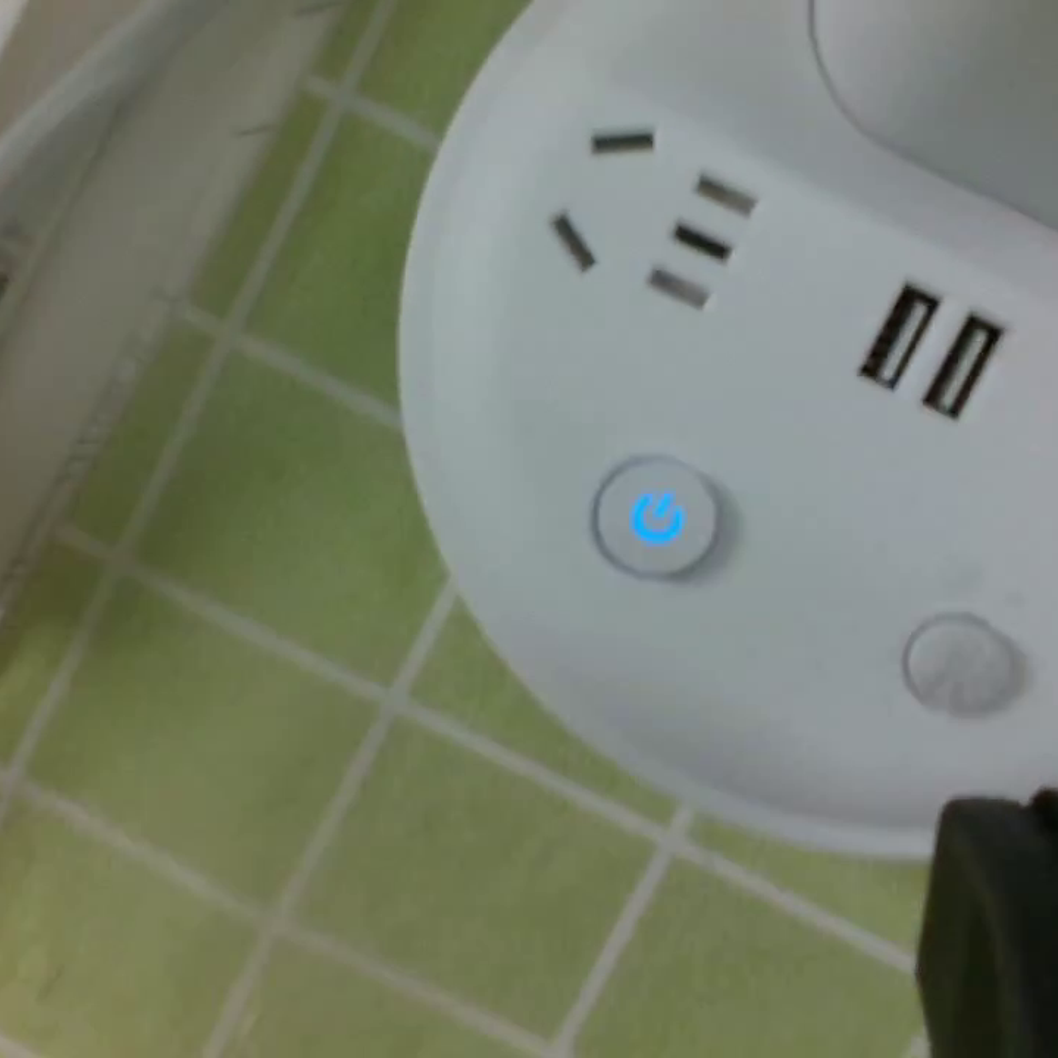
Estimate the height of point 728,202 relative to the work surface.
approximately 33 millimeters

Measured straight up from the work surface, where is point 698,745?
approximately 29 millimeters

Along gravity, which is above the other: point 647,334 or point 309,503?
point 647,334

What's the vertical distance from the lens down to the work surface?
approximately 202 millimeters

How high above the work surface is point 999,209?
approximately 33 millimeters

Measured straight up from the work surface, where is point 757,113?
approximately 33 millimeters

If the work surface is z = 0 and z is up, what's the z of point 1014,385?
approximately 32 millimeters

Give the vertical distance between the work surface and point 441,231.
approximately 28 millimeters

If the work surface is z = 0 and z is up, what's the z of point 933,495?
approximately 32 millimeters

